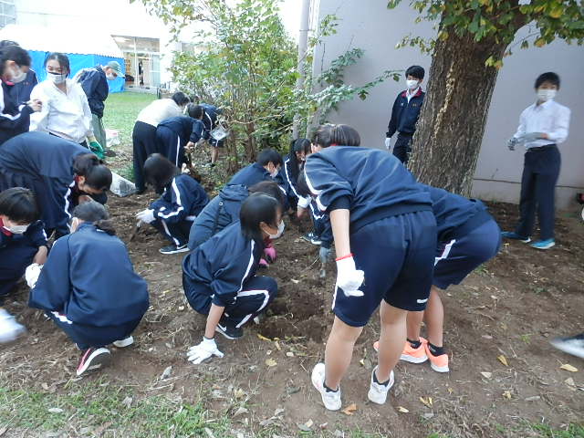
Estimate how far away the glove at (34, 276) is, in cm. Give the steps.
Opposite edges: (38, 264), (29, 288)
Actual size ~ 14.0 cm
Size in the image = sqrt((38 - 29)**2 + (288 - 264)**2) = 26 px
Focal length ~ 400 px
Depth = focal length * actual size / size in the image = 400 * 14.0 / 26 = 215.4 cm
